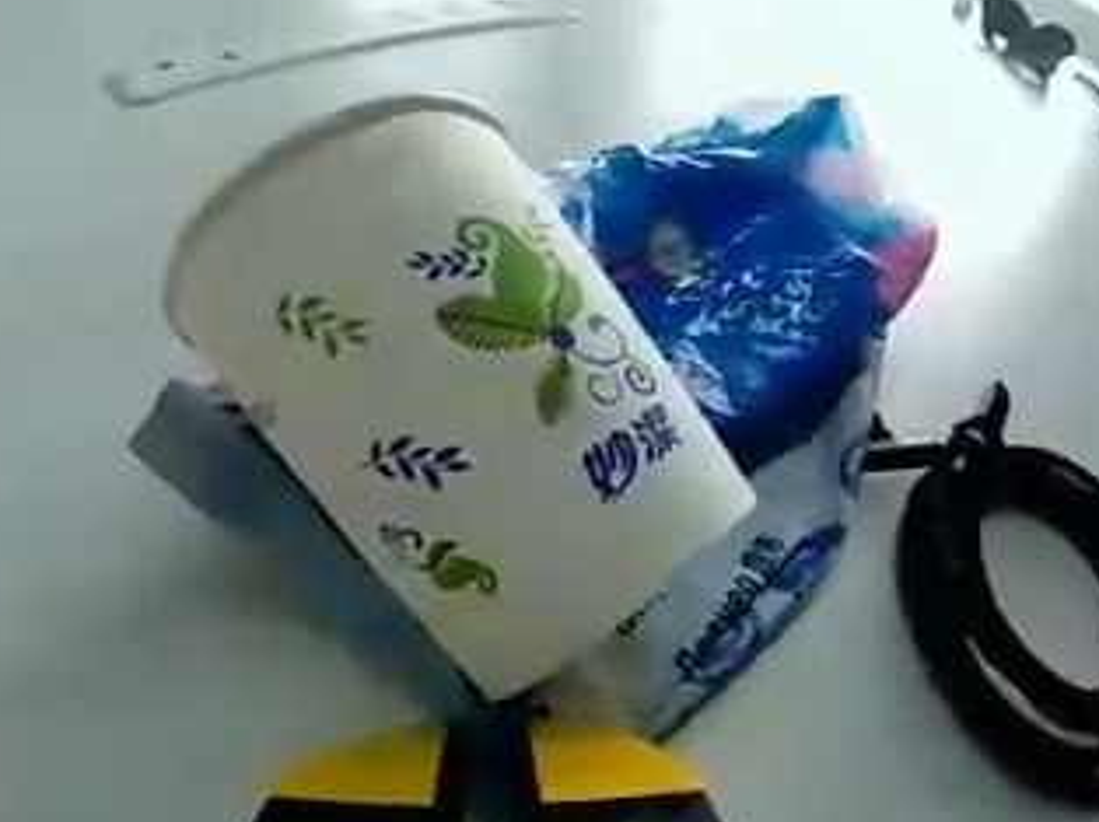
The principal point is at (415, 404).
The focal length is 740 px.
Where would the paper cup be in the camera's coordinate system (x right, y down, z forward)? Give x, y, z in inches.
[-0.4, -0.7, 3.9]

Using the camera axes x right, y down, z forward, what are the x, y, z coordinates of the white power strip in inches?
[-5.3, -7.3, 13.4]

